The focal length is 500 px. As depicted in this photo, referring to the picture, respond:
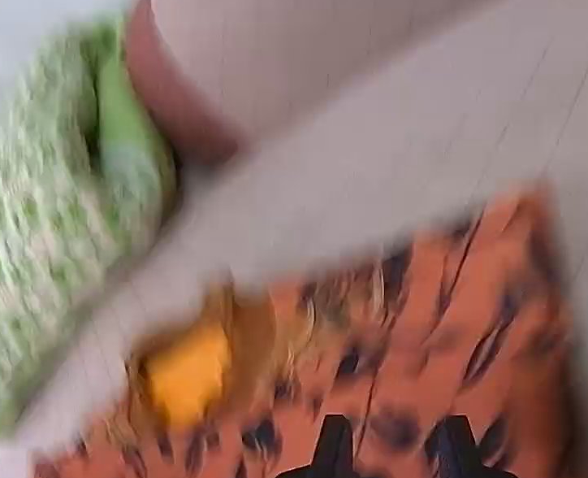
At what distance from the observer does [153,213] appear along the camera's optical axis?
484mm

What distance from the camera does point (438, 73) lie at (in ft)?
1.074

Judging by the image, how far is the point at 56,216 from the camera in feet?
1.498

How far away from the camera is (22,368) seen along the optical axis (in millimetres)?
537

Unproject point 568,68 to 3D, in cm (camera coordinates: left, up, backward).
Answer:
(-15.0, 10.1, -24.4)

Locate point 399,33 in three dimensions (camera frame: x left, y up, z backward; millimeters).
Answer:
(-87, 184, -415)

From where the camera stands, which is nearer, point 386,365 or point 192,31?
point 386,365

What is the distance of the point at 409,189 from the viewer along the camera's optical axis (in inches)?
11.02

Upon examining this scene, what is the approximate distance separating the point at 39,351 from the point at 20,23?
1.915 feet

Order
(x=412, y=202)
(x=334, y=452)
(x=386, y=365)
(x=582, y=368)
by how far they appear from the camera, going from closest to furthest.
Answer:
(x=334, y=452) → (x=582, y=368) → (x=386, y=365) → (x=412, y=202)

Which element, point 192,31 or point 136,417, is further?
point 192,31

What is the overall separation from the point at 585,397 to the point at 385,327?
0.282 ft

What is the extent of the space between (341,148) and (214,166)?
0.654 feet

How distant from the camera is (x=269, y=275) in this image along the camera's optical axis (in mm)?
330

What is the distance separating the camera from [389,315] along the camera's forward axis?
20.6 cm

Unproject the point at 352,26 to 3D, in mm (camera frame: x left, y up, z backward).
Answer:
(-46, 191, -420)

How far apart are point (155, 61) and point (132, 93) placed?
0.214 feet

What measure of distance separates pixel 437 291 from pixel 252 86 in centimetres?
34.6

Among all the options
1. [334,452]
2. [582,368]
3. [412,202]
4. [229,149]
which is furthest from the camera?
[229,149]

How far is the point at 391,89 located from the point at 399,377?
24.3 centimetres

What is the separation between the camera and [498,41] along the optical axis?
0.302 meters

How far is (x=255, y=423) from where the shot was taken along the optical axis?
9.01 inches

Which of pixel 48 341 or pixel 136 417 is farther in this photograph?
pixel 48 341
